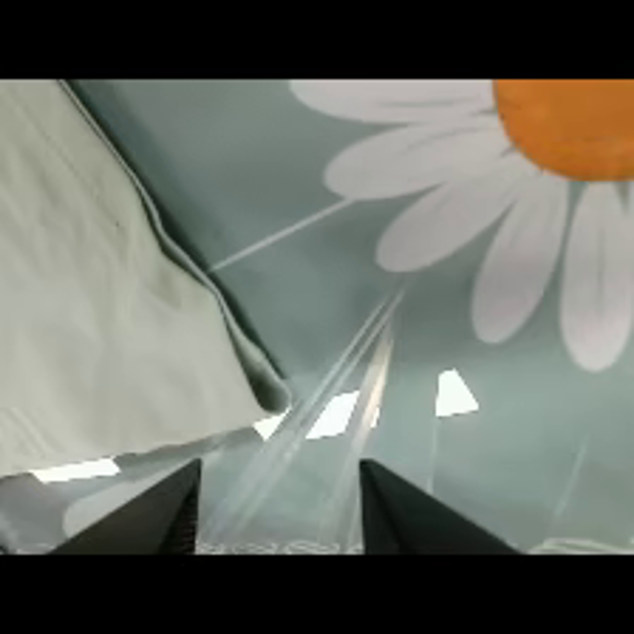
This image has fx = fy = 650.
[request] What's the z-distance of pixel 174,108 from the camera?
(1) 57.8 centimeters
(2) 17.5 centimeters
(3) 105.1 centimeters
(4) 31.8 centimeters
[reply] (2)
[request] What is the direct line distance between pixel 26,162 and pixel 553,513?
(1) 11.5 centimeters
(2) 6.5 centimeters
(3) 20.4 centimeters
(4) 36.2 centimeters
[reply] (3)
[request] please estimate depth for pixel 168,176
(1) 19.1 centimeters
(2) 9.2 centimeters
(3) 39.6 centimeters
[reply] (1)
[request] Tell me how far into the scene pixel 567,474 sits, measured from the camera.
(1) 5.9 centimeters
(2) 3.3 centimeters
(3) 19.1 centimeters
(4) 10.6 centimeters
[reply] (3)
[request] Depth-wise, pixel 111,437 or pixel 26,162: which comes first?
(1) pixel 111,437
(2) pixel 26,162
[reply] (2)
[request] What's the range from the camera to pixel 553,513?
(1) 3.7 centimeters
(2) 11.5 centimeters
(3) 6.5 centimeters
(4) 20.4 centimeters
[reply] (4)
